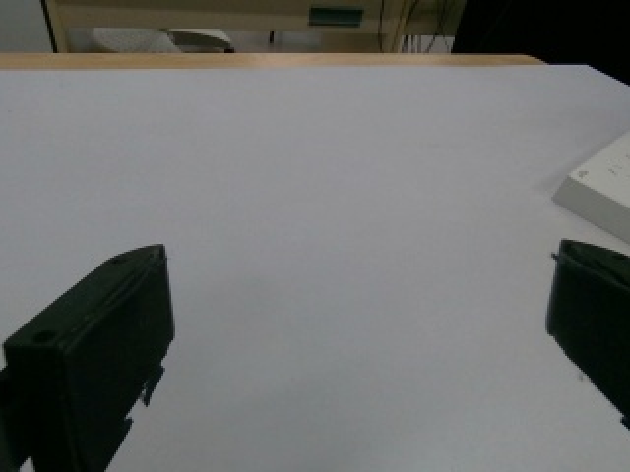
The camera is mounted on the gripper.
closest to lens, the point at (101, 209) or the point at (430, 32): The point at (101, 209).
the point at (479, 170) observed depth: 0.347 metres.
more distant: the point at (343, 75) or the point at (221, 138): The point at (343, 75).
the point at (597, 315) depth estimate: 0.080 metres.
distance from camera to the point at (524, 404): 0.189 metres.
